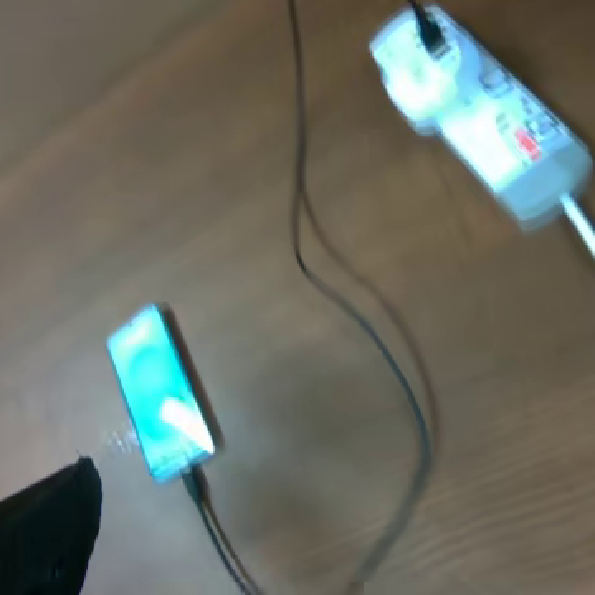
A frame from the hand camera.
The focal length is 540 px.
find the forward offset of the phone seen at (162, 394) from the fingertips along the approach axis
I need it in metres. 0.320
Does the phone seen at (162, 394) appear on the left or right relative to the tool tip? left
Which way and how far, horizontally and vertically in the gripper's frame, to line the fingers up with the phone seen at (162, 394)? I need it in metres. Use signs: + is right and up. -0.175, -0.204
